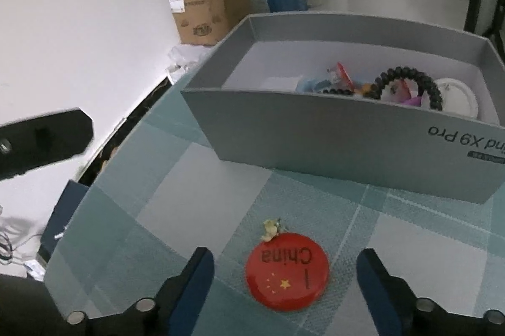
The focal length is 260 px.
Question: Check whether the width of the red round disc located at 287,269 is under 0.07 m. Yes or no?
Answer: yes

